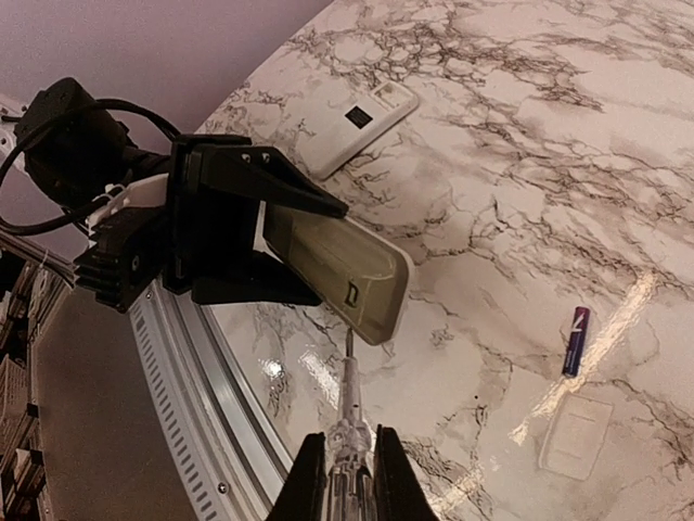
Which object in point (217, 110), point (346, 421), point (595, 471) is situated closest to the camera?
point (346, 421)

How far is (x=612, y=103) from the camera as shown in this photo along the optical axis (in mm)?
245

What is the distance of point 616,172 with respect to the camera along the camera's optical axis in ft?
0.737

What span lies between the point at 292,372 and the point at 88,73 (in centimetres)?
61.0

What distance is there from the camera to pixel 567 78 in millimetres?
278

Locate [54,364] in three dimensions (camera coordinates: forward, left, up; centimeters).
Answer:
(55.7, 54.6, -20.4)

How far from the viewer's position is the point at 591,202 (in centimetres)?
22.8

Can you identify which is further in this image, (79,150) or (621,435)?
(79,150)

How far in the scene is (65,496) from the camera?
0.386 meters

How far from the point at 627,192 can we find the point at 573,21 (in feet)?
0.776

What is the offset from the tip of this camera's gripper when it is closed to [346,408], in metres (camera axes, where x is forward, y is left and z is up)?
(0.014, 0.000, 0.005)

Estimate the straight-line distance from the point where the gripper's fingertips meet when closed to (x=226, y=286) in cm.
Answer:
14.6

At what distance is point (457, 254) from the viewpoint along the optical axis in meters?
0.269

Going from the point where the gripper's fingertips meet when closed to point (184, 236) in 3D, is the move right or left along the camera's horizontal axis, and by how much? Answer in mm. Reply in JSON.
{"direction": "left", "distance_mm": 94}

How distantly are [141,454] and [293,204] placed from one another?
349 millimetres

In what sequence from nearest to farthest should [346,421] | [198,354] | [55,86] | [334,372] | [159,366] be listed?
1. [346,421]
2. [55,86]
3. [334,372]
4. [198,354]
5. [159,366]

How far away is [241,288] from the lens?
218 mm

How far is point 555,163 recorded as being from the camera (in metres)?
0.255

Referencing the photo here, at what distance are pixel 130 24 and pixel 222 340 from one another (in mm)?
563

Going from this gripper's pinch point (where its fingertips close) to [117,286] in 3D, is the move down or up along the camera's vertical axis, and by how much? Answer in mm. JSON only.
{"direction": "up", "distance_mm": 39}

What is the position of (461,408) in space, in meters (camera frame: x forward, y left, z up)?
(0.219, -0.079, -0.097)

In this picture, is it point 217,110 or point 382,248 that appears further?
point 217,110

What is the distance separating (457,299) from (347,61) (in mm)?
367

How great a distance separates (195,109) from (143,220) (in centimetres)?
58.7

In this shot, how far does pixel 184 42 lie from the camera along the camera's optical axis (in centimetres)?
56.6

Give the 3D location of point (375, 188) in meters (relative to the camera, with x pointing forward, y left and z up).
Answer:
(0.336, -0.034, 0.063)

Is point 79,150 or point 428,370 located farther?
point 428,370
